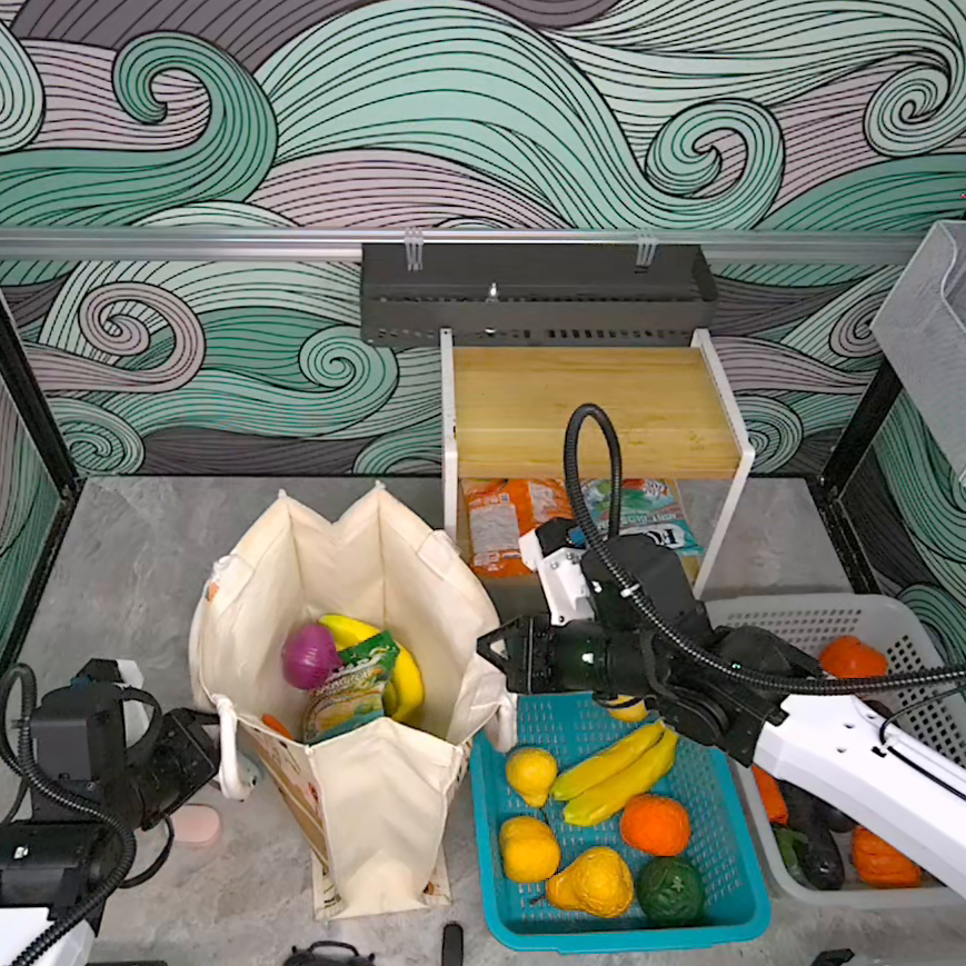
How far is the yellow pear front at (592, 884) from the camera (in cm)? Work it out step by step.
Physical size ≈ 8.6 cm
Opposite edges: (548, 884), (635, 884)
Size in pixels = 635 − 548 = 87 px
Focal length ≈ 810 px
Distance = focal length × physical size ÷ size in pixels = 810 × 8.6 ÷ 87 = 80.1 cm
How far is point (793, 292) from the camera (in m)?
1.039
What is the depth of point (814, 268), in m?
1.014
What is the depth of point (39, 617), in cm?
107.6
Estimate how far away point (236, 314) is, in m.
1.070
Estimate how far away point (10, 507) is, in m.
1.124
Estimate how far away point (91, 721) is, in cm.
57.7
